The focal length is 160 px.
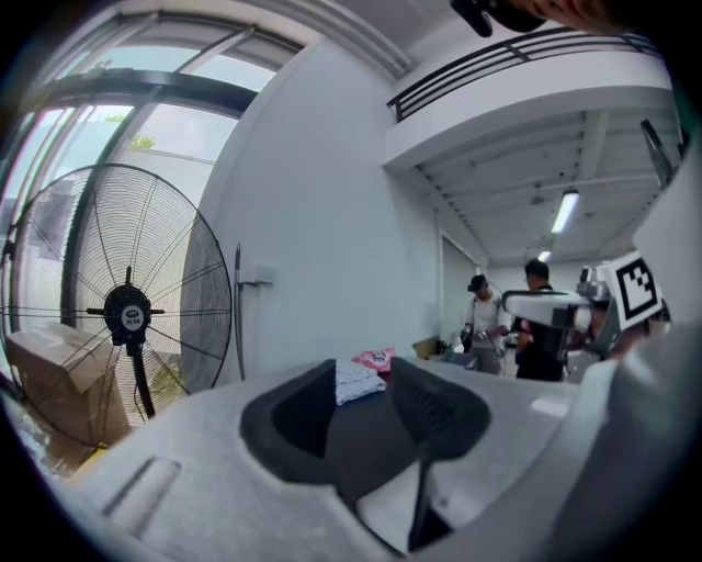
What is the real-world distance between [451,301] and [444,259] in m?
0.730

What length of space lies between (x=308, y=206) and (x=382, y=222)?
2.063ft

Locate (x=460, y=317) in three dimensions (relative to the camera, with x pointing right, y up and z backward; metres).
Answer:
(2.073, -0.805, -2.964)

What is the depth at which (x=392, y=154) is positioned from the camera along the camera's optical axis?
4.106 ft

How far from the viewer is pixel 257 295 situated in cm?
70.8

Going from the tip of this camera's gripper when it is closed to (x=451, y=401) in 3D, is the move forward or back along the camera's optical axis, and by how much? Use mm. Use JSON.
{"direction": "back", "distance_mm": 47}

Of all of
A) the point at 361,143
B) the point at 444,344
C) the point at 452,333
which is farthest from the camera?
the point at 452,333

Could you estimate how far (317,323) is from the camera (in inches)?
35.50

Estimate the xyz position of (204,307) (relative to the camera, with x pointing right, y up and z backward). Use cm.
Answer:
(-63.9, -12.7, -54.5)

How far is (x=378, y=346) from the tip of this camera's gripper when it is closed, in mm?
1213

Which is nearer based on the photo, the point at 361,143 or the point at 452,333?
the point at 361,143

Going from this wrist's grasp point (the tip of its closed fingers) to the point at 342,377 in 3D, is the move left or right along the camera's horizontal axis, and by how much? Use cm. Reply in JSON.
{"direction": "left", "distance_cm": 5.5}

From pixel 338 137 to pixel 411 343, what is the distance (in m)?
1.895

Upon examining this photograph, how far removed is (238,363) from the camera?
1.950 ft

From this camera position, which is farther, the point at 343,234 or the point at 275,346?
the point at 343,234

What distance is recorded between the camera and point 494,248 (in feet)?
11.593

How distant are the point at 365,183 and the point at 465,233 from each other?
2542 mm

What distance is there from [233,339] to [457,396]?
828 millimetres

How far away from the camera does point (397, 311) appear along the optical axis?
137.4 cm

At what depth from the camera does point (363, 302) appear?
3.698 ft

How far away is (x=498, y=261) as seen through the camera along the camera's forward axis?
4175 millimetres

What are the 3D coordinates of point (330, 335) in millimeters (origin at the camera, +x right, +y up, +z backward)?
(-155, -344, -950)

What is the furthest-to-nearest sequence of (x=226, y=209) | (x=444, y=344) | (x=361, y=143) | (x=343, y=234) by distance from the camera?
(x=444, y=344), (x=361, y=143), (x=343, y=234), (x=226, y=209)

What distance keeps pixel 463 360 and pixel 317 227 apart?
73.10 inches

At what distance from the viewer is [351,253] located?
1.078m

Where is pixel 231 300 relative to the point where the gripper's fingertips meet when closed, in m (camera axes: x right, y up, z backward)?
(-0.542, -0.043, -0.498)

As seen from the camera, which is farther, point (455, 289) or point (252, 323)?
point (455, 289)
